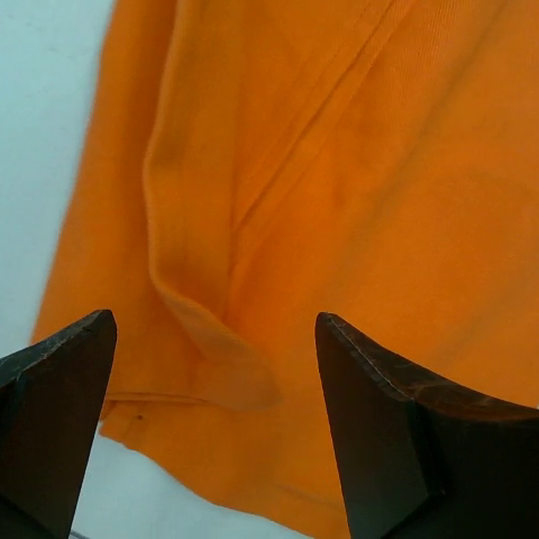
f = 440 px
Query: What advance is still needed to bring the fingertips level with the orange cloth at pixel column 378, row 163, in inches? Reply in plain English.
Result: The approach-axis offset between the TCP and the orange cloth is 4.3 inches.
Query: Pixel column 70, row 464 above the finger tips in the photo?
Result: No.
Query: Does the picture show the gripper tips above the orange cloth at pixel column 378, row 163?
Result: No.
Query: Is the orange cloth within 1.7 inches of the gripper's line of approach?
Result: No
